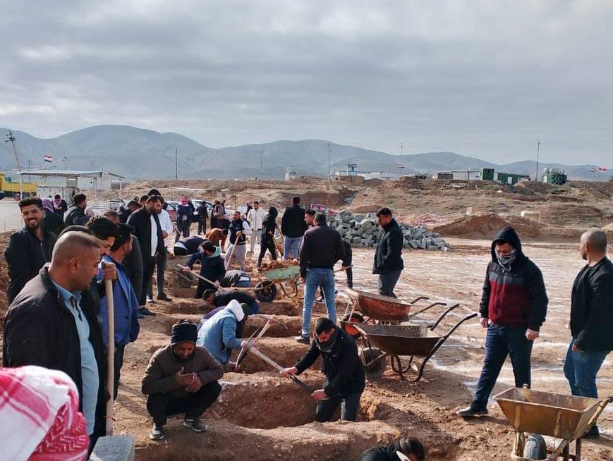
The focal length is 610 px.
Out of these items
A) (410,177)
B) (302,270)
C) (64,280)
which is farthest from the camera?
(410,177)

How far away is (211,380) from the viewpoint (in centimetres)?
530

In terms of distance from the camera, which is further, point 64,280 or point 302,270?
point 302,270

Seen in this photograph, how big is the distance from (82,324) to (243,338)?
6.28m

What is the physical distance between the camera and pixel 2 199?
62012 mm

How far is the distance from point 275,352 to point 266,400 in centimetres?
136

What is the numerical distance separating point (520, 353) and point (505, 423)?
747mm

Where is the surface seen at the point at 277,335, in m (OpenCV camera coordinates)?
(-0.47, 1.70, 9.77)

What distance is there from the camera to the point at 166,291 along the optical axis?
487 inches

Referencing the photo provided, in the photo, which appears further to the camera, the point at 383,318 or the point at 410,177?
the point at 410,177

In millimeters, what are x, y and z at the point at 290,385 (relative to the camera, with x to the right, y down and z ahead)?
(-198, 1886, 7313)

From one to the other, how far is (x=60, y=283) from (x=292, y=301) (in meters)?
8.99

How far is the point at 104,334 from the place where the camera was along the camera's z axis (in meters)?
4.77

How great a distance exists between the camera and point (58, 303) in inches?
122

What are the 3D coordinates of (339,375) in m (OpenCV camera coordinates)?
(0.33, 1.47, 6.12)

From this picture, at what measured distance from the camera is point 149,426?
18.4 feet

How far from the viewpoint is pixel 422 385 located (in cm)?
738

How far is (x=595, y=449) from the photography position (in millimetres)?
5541

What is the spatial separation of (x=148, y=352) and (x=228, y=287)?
318 centimetres

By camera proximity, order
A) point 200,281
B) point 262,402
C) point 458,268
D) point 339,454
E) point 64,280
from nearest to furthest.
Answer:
point 64,280 → point 339,454 → point 262,402 → point 200,281 → point 458,268

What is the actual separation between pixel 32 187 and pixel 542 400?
60048 mm

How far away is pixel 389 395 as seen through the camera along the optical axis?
706 cm

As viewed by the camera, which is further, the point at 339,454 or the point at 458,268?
the point at 458,268
